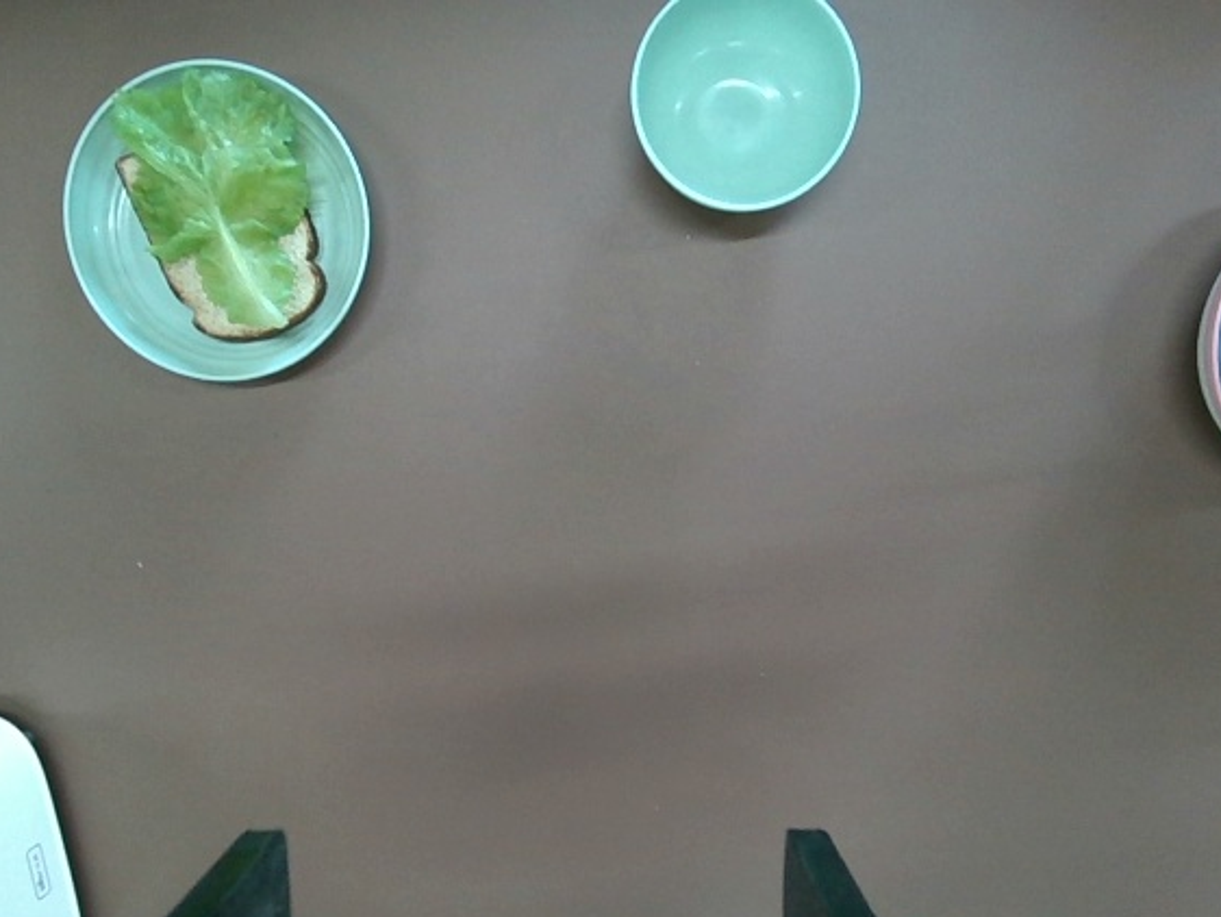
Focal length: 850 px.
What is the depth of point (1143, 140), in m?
0.535
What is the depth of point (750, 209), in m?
0.508
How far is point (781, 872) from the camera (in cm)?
61.6
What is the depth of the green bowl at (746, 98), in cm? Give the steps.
Real size: about 13.8 cm
Edge pixels: (631, 107), (859, 107)
Apparent size = 859 - 631 = 228 px
Distance = focal length * real size / apparent size = 850 * 13.8 / 228 = 51.4 cm
